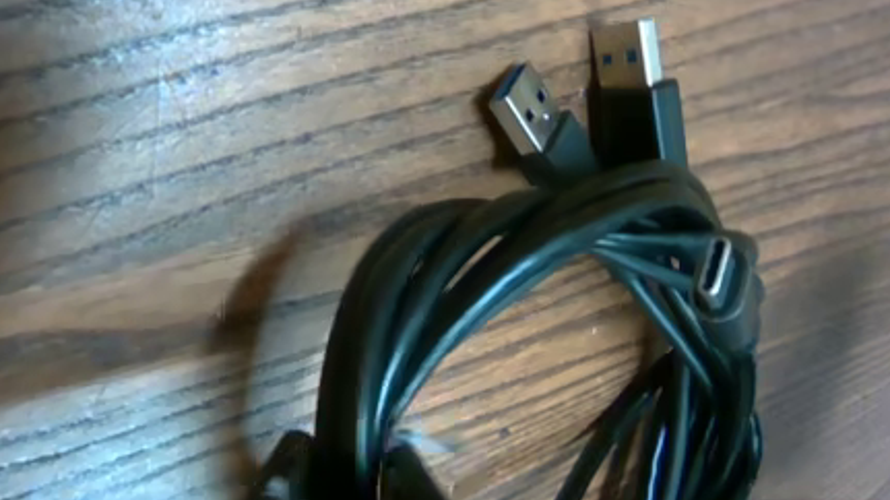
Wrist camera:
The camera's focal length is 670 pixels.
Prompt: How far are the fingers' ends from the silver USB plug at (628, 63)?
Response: About 3.7in

